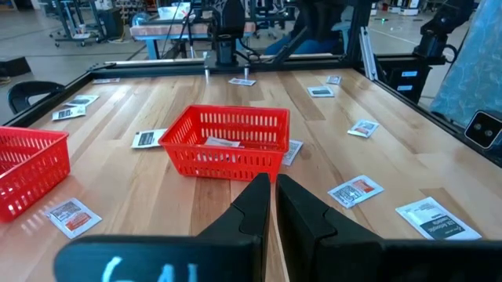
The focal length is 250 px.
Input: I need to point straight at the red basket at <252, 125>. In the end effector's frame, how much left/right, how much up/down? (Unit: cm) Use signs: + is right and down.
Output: -1.3, 5.3
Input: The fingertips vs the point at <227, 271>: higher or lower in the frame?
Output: higher
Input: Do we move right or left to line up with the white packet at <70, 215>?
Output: left
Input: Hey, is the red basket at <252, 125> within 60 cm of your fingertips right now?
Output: yes
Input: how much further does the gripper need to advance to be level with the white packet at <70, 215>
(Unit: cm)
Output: 13.8
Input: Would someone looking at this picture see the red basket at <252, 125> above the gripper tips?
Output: yes
